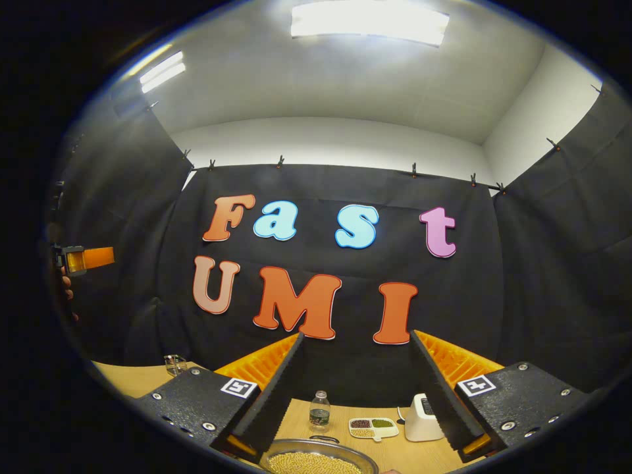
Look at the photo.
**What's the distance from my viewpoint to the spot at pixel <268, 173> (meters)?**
1.029

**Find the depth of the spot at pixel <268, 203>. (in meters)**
0.937

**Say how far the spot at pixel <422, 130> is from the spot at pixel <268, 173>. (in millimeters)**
2224

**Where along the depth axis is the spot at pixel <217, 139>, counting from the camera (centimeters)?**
229.7

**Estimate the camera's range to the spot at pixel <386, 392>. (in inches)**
22.8

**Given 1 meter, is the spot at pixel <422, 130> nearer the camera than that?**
nope

